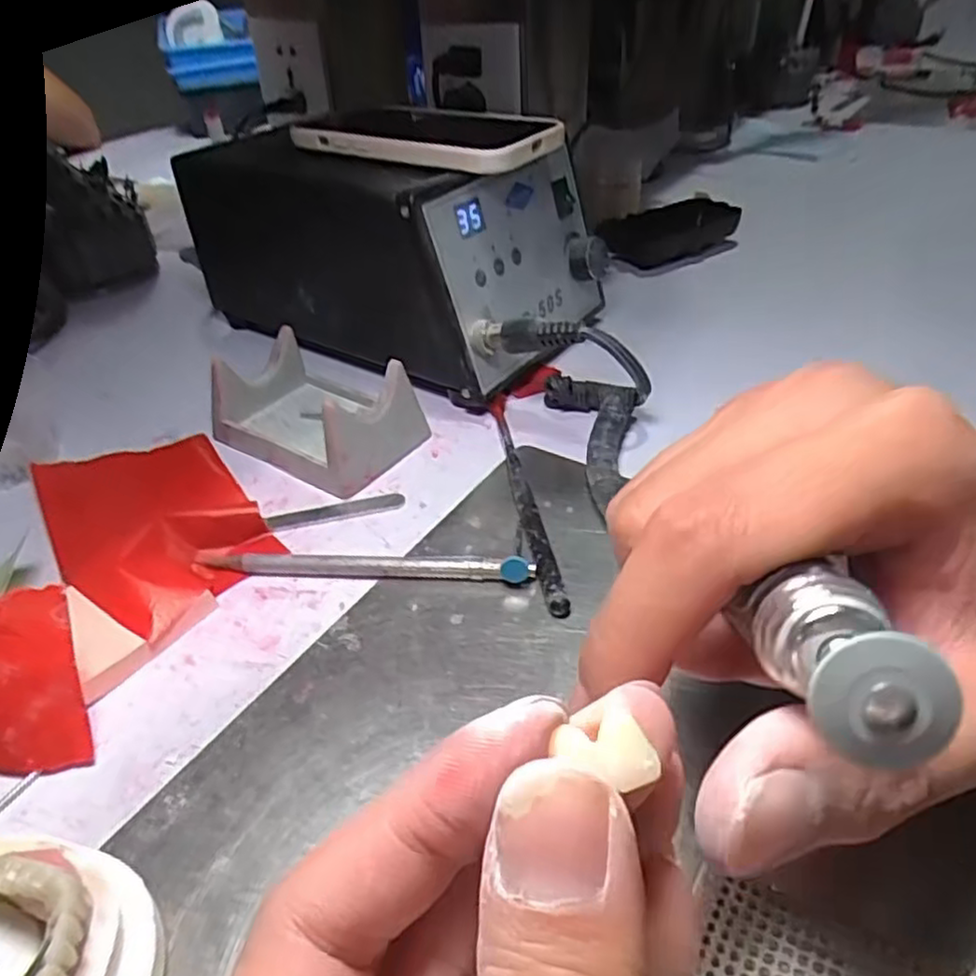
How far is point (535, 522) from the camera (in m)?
0.313
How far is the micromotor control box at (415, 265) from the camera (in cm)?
43.5
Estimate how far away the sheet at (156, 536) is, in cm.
31.5
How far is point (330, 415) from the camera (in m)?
0.337
